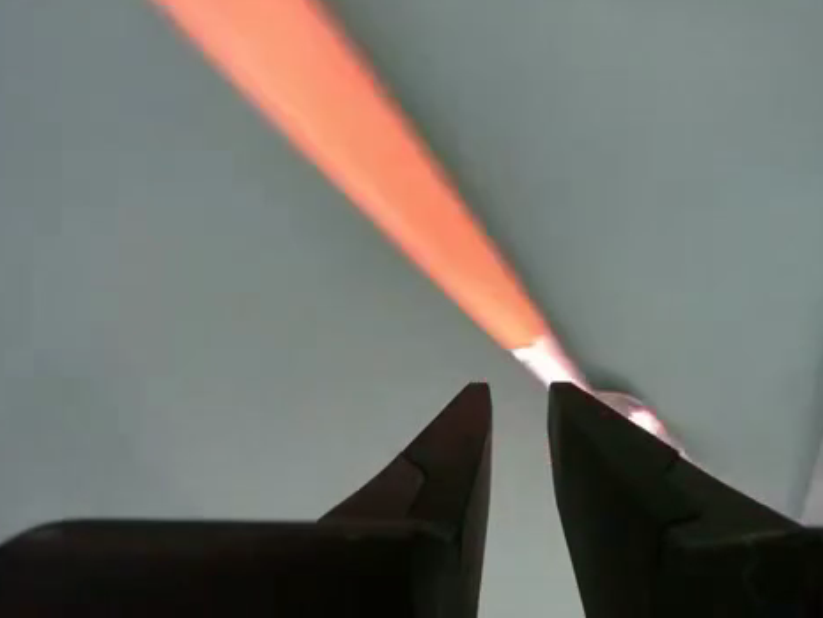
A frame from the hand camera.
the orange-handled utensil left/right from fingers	48 mm left
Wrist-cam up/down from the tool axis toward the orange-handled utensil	up
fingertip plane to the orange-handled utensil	20 mm
